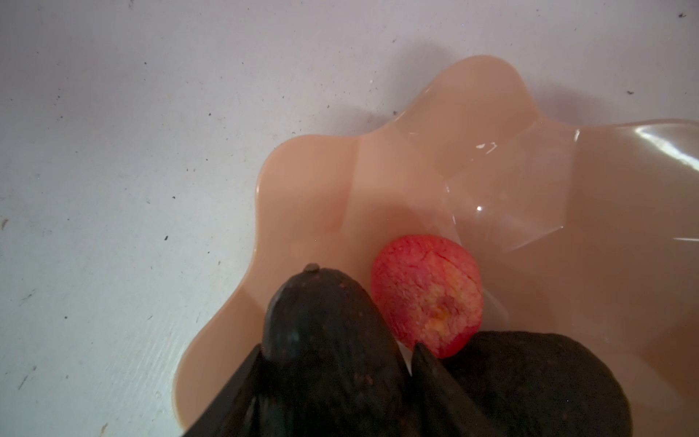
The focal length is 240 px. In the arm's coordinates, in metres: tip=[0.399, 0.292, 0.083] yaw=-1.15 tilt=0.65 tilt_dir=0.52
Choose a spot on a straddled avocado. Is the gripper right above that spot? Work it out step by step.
Straddled avocado: at (322, 322)
Where the gripper would land: (333, 357)
Gap right in the picture ≈ -0.002 m
Gap up in the picture ≈ 0.016 m
Picture right, in the arm's axes = (cos(yaw), sin(yaw)) = (cos(-1.15), sin(-1.15)) = (0.408, -0.913)
Picture up, in the arm's axes = (-sin(yaw), cos(yaw)) = (0.913, 0.408)
Move = gap right × picture right + gap up × picture up = -0.002 × (0.408, -0.913) + 0.016 × (0.913, 0.408) = (0.014, 0.008) m
Target = tip + move = (0.399, 0.292) + (0.014, 0.008) = (0.413, 0.300) m
Distance to move = √(0.014² + 0.008²) = 0.016 m
Lined up (within 0.02 m)? 0.016 < 0.02, so yes
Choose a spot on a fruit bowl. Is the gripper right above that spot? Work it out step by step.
Fruit bowl: at (303, 181)
Where the gripper would land: (333, 357)
Gap right in the picture ≈ -0.014 m
Gap up in the picture ≈ 0.069 m
Picture right, in the arm's axes = (cos(yaw), sin(yaw)) = (cos(-1.15), sin(-1.15)) = (0.408, -0.913)
Picture up, in the arm's axes = (-sin(yaw), cos(yaw)) = (0.913, 0.408)
Move = gap right × picture right + gap up × picture up = -0.014 × (0.408, -0.913) + 0.069 × (0.913, 0.408) = (0.057, 0.041) m
Target = tip + move = (0.399, 0.292) + (0.057, 0.041) = (0.456, 0.333) m
Distance to move = √(0.057² + 0.041²) = 0.070 m
Lined up (within 0.02 m)? 0.070 ≥ 0.02, so no
